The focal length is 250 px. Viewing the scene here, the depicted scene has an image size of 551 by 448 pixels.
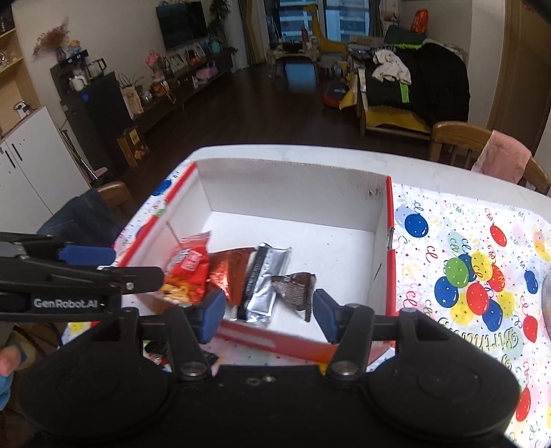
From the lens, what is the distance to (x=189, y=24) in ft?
8.946

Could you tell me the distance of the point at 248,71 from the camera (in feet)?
12.131

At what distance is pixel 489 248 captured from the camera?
0.314 metres

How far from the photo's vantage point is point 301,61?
9.314 feet

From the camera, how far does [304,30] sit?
307.5 cm

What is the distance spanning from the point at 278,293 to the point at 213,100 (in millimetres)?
3191

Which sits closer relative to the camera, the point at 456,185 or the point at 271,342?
the point at 271,342

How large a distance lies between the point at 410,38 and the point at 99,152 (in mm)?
3453

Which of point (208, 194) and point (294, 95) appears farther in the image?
point (294, 95)

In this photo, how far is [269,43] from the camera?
3.763m

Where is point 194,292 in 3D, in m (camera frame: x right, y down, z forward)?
(-0.086, 0.067, 0.281)

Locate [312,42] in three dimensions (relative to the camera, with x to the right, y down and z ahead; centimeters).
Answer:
(59.7, -270.6, 283.7)

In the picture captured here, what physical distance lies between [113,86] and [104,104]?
0.196 metres

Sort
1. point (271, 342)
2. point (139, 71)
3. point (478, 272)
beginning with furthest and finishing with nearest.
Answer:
point (139, 71)
point (478, 272)
point (271, 342)

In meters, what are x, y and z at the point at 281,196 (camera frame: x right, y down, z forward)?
(0.017, -0.056, 0.376)

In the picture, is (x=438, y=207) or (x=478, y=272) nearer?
(x=478, y=272)

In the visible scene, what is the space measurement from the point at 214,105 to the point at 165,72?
83.2cm

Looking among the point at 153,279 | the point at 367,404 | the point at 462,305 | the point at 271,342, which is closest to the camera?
the point at 367,404

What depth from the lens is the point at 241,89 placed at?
302.0 cm

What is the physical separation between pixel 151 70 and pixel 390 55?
2.642 m

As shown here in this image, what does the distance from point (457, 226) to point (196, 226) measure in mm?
440

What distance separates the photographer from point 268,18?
3.405 meters

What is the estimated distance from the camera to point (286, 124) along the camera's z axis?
216.2cm
